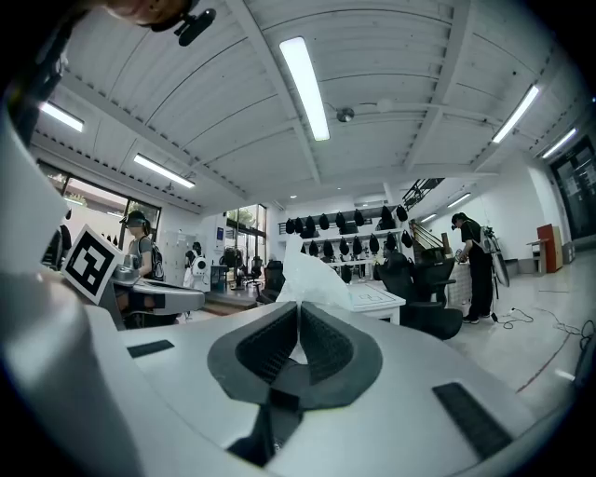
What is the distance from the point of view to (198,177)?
2.526 m

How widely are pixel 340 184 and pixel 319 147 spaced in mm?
967

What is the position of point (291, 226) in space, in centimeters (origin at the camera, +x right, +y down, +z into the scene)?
(-13.1, -12.3, 234.8)

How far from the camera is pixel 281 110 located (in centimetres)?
139.7

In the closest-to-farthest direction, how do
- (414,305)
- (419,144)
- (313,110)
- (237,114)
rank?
1. (414,305)
2. (313,110)
3. (237,114)
4. (419,144)

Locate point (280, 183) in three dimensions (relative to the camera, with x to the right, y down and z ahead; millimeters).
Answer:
(-439, -1160, 3144)

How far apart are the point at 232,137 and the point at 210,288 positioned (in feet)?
13.572

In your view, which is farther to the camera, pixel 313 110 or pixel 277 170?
pixel 277 170

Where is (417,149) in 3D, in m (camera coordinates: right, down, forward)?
(1.925, -1.385, 1.702)

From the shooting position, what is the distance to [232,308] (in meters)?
2.559

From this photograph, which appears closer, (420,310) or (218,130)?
(420,310)

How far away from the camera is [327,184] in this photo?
9.370ft

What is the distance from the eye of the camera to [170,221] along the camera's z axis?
124.41 inches

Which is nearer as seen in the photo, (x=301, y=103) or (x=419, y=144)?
(x=301, y=103)

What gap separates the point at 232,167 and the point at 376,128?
2.540 meters

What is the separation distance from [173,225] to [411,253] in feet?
18.116

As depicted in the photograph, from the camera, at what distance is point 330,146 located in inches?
80.93

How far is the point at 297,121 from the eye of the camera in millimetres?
1434

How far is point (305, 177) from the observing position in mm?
2923

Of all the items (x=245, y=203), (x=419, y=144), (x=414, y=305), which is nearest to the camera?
(x=414, y=305)

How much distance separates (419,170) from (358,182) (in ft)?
4.332

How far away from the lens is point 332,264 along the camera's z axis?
201.5cm

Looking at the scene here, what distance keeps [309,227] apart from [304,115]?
5.247 ft
